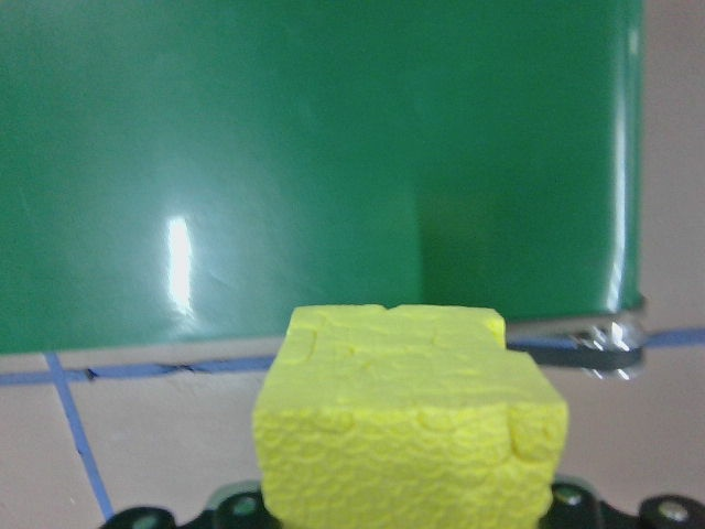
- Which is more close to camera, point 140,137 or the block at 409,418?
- Going with the block at 409,418.
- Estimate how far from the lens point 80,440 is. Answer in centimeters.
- Maybe 35.6 centimeters.
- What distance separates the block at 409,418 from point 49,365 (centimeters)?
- I'd say 32.5 centimeters.
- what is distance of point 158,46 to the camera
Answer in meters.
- It's 0.189 meters away.
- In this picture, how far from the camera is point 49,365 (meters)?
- I'd estimate 0.339 meters.
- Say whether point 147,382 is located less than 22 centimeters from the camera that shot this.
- No.
